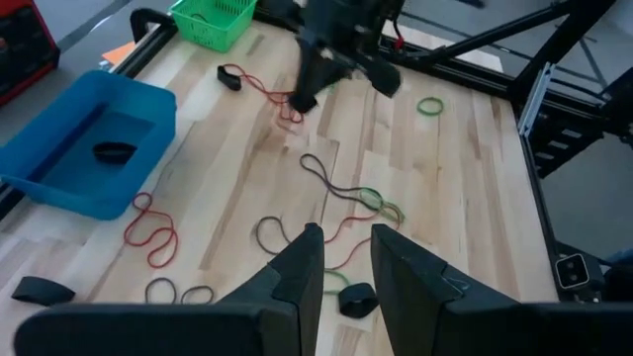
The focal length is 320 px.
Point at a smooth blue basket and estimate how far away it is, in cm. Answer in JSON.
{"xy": [111, 109], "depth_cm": 47.2}
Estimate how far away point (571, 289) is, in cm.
44.4
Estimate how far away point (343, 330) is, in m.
0.373
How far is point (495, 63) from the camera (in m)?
0.789
